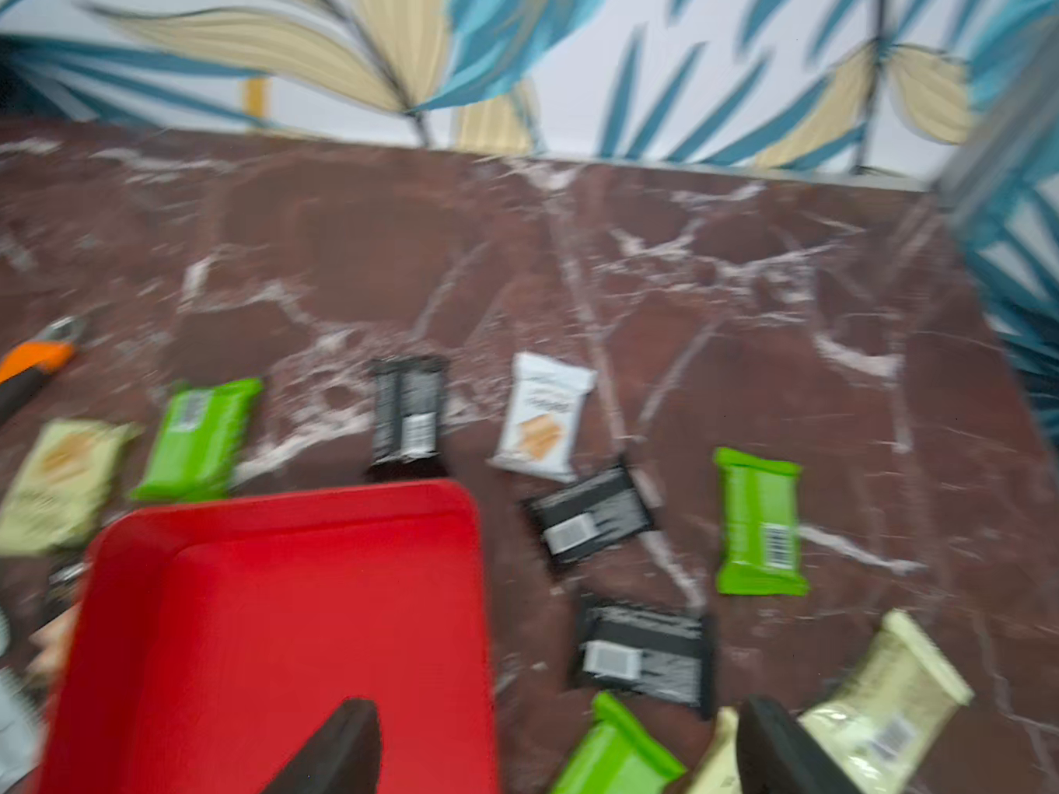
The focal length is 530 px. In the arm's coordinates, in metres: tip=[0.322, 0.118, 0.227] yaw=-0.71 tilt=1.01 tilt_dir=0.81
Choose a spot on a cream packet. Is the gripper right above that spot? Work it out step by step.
Cream packet: at (889, 709)
Where the gripper would land: (527, 749)
Gap right in the image ≈ 0.198 m
Gap up in the image ≈ 0.018 m
Image right, in the arm's axes = (cos(yaw), sin(yaw)) = (cos(-0.71), sin(-0.71)) = (0.758, -0.652)
Image up, in the arm's axes = (-sin(yaw), cos(yaw)) = (0.652, 0.758)
Move = gap right * image right + gap up * image up = 0.198 * (0.758, -0.652) + 0.018 * (0.652, 0.758) = (0.162, -0.115) m
New position = tip + move = (0.322, 0.118) + (0.162, -0.115) = (0.484, 0.003) m
Length of the move = sqrt(0.162^2 + (-0.115)^2) = 0.199 m
Lined up (within 0.02 m)? 0.199 >= 0.02, so no
